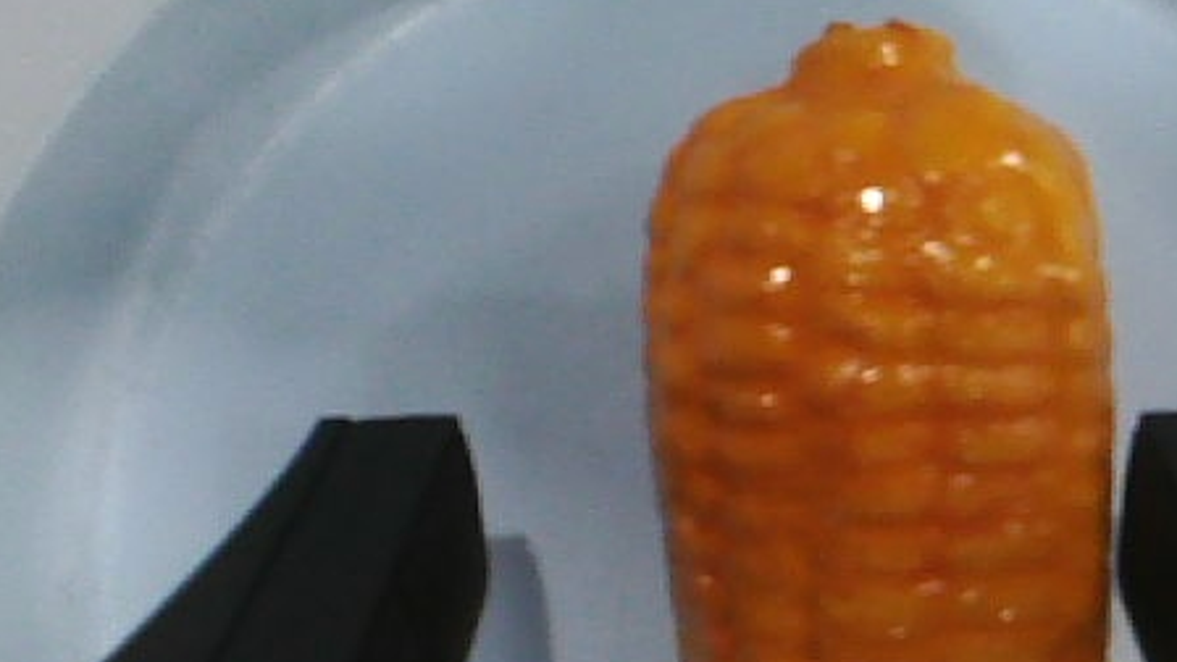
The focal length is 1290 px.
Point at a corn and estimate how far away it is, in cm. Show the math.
Location: (878, 334)
Opposite edges: (652, 424), (1110, 424)
Size in pixels = 1110 - 652 = 458 px
True size ≈ 3.9 cm
Distance from the camera = focal length · true size / size in pixels = 1290 · 3.9 / 458 = 11.0 cm
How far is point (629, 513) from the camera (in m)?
0.15
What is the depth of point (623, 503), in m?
0.15
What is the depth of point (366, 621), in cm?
8.4
